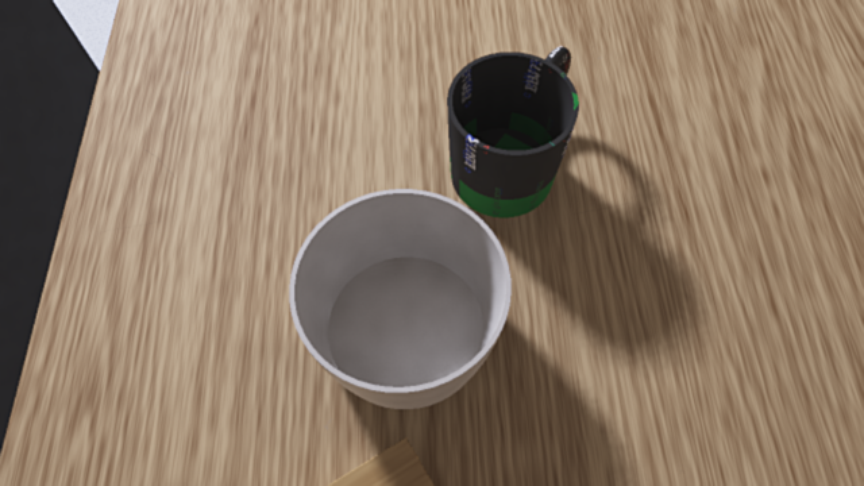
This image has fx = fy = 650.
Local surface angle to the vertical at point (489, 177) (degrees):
3
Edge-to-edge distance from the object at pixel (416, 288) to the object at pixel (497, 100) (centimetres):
3.3
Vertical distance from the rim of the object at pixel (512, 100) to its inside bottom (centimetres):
6.7
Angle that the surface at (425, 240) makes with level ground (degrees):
82
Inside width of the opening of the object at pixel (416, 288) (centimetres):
10.8
